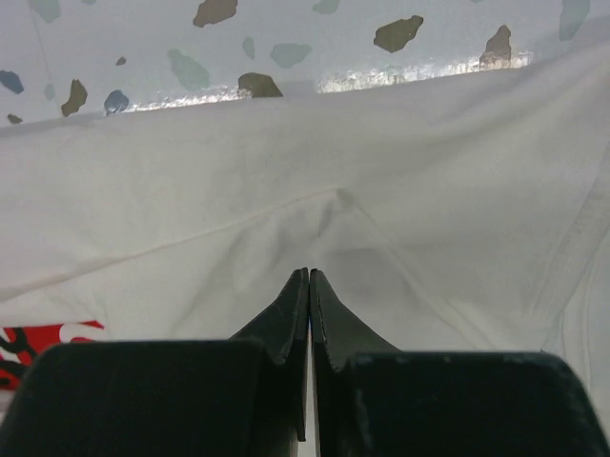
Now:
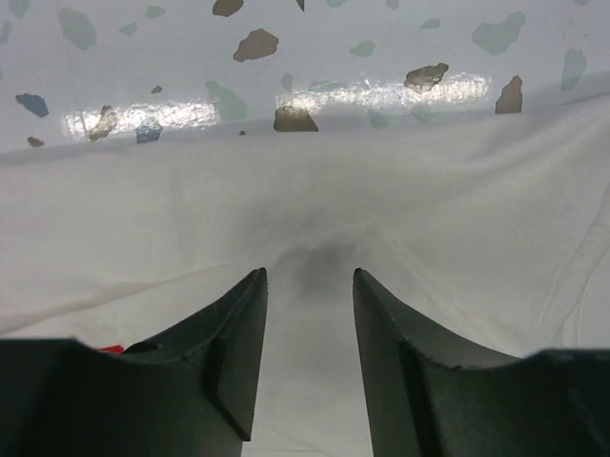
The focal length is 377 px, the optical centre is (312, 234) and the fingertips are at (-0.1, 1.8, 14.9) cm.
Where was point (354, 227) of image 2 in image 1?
[319, 199]
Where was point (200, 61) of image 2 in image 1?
[161, 29]
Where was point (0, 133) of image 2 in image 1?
out of view
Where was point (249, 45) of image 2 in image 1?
[208, 8]
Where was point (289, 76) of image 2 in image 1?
[250, 40]
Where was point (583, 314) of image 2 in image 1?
[586, 303]
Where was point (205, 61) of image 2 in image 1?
[166, 29]
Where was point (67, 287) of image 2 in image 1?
[45, 261]
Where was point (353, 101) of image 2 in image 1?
[318, 63]
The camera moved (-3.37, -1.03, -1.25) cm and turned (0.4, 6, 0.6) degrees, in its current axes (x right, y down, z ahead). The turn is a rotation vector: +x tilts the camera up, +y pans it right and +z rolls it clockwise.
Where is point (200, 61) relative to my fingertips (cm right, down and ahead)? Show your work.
In image 1: (161, 29)
Lens distortion: small
Corrected for the turn = (161, 29) rotated by (-0.4, -6, -0.6) degrees = (111, 24)
Shift in x = 111 - 200 = -89 px
Pixels from centre = 111 - 312 = -201 px
Depth = (focal length · move right - pixels from centre · move ahead) / shift = (377 · (-3.37) - (-201) · (-1.25)) / (-89) = (-1270.49 - 251.25) / (-89) = -1521.74 / (-89) = 17.1 cm
Right of the camera ≈ -5.1 cm
Down from the camera ≈ -8.0 cm
From the fingertips = (right, down, depth) - fingertips = (-5.1, -8.0, 17.1) - (-0.1, 1.8, 14.9) = (-5.0, -9.8, 2.2) cm
Between the fingers? no
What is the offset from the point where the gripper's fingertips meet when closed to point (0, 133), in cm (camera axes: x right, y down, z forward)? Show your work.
In image 1: out of view, so can't triangulate
Depth by eye ≈ 18.2 cm
Right of the camera ≈ -15.3 cm
Down from the camera ≈ -5.0 cm
From the fingertips = (right, down, depth) - fingertips = (-15.3, -5.0, 18.2) - (-0.1, 1.8, 14.9) = (-15.2, -6.8, 3.3) cm
Between the fingers? no
